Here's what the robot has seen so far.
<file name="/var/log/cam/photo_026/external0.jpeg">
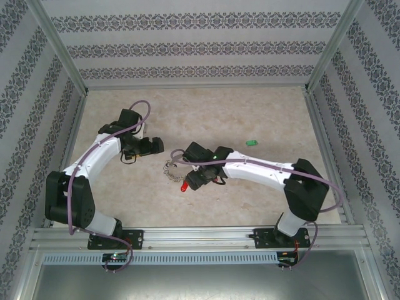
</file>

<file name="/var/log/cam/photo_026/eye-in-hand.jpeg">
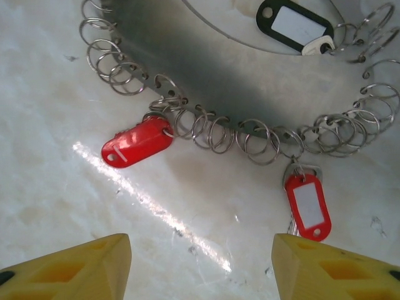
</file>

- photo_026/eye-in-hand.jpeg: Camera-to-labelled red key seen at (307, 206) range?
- 0.161 m
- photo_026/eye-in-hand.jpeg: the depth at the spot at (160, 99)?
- 0.159 m
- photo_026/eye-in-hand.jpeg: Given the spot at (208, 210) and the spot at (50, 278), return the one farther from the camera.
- The spot at (208, 210)
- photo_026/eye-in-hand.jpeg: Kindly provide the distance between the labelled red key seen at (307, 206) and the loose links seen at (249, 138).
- 0.059 m
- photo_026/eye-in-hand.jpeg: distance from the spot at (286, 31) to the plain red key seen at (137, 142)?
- 0.114 m
